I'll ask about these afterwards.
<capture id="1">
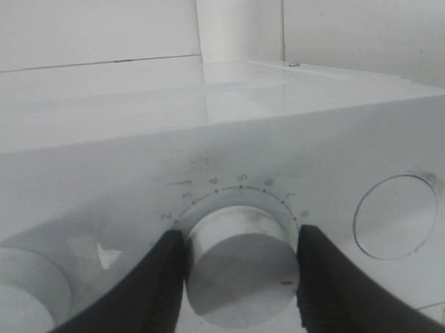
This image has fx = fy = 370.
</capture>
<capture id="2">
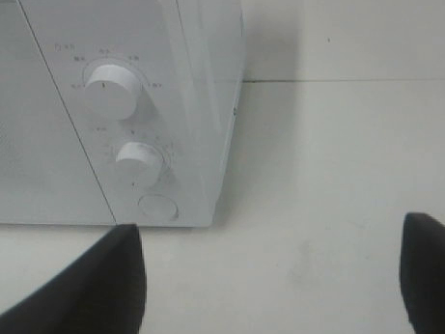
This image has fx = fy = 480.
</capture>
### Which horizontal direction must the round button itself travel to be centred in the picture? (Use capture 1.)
left

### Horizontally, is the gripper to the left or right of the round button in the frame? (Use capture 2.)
right

